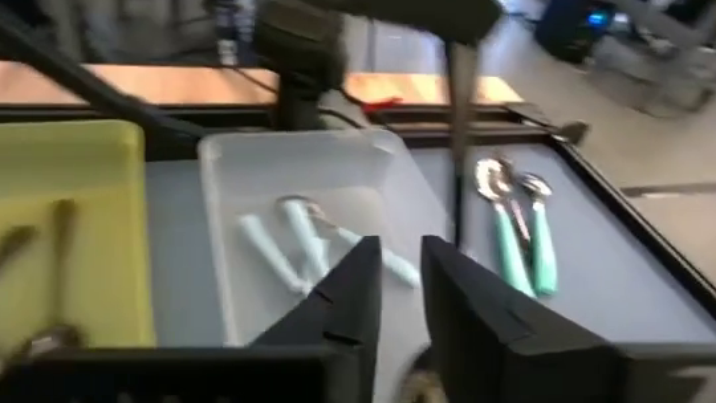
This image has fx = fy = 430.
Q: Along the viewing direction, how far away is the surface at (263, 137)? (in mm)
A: Approx. 397mm.
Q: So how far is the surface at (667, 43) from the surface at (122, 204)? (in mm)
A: Approx. 3713mm.
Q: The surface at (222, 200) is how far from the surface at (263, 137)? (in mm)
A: Approx. 72mm.
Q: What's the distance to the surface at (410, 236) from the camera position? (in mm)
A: Approx. 425mm.
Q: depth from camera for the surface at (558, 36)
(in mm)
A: Approx. 3250mm.
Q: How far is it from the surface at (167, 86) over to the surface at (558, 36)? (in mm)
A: Approx. 3452mm.
